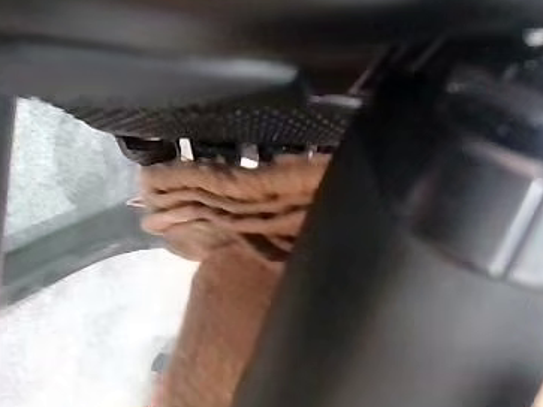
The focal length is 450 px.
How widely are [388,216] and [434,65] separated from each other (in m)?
0.019

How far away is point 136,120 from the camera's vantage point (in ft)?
0.272

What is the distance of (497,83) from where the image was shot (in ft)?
0.191

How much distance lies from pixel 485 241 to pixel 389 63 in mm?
25

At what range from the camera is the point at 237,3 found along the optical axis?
52 mm

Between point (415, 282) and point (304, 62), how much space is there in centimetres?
3.1

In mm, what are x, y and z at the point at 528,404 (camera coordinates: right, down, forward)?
(35, 27, 61)

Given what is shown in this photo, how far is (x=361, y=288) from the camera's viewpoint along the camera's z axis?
5.9 cm

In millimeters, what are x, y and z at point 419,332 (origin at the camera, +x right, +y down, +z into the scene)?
(18, 16, 57)

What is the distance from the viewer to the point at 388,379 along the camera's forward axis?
0.191 feet

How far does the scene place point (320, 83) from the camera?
6.3 centimetres

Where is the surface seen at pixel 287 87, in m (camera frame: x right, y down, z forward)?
(0.002, -0.015, 0.064)

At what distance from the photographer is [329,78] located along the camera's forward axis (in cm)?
6.3

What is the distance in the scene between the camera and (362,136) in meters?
0.063

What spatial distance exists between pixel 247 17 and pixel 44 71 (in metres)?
0.029

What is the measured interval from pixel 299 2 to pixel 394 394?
0.048 metres

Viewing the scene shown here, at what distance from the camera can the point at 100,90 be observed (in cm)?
6.4

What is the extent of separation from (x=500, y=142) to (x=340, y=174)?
0.064 ft
